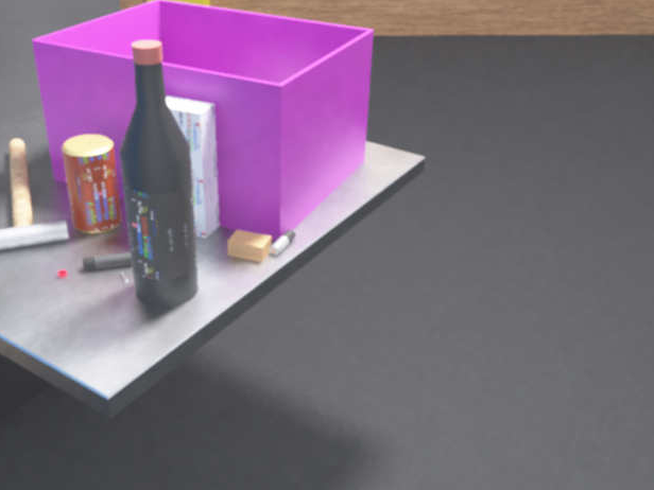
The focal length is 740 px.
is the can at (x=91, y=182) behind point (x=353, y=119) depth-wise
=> no
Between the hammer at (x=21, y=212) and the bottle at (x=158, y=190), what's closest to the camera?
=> the bottle
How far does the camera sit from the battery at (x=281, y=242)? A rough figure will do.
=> about 0.97 meters
